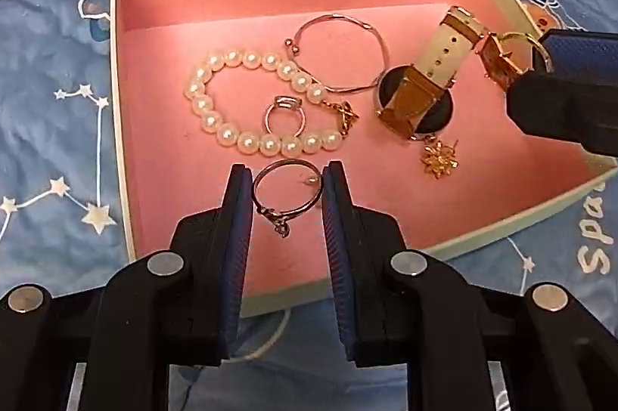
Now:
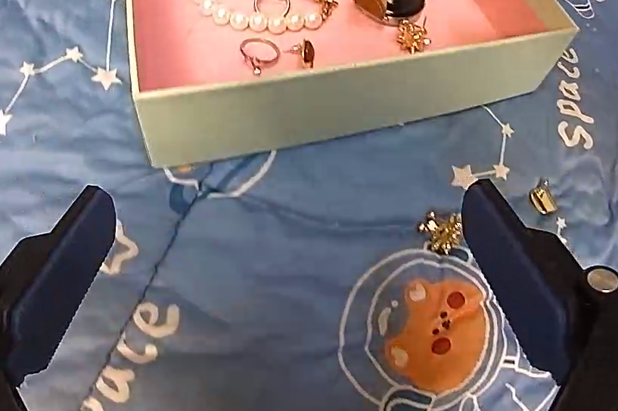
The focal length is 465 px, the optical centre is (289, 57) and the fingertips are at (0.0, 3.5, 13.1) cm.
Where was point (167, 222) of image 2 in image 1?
[178, 388]
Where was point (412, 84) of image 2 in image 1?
[440, 240]
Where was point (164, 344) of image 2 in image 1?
out of view
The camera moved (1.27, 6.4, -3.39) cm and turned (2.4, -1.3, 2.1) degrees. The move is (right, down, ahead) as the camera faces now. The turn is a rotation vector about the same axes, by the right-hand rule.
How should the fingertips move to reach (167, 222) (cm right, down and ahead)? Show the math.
Same point in image 1: (178, 388)
Lens distortion: too large to triangulate
Depth by eye ≈ 16.1 cm
Right of the camera ≈ -4.5 cm
Down from the camera ≈ 6.2 cm
From the fingertips = (right, down, depth) - fingertips = (-4.5, 6.2, 16.1) - (0.0, 3.5, 13.1) = (-4.5, 2.7, 3.0) cm
Is that point where the fingertips would close? no
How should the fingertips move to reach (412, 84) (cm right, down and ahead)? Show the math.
Same point in image 1: (440, 240)
Lens distortion: too large to triangulate
Depth by eye ≈ 17.9 cm
Right of the camera ≈ 4.9 cm
Down from the camera ≈ 1.1 cm
From the fingertips = (right, down, depth) - fingertips = (4.9, 1.1, 17.9) - (0.0, 3.5, 13.1) = (4.9, -2.4, 4.8) cm
Is that point where the fingertips would close? no
